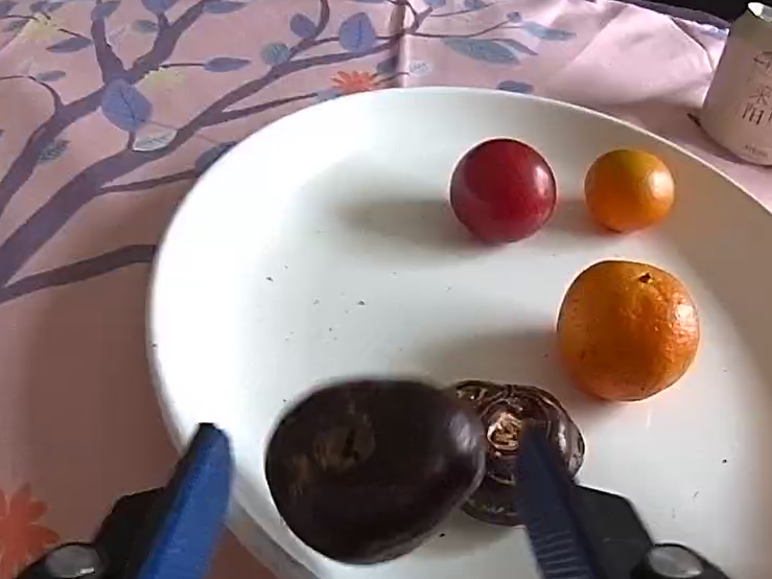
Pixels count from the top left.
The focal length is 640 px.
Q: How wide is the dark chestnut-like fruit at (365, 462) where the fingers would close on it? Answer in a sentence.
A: I'd put it at 4.0 cm.
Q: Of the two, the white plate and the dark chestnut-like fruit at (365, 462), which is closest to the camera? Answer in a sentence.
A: The dark chestnut-like fruit is closer to the camera.
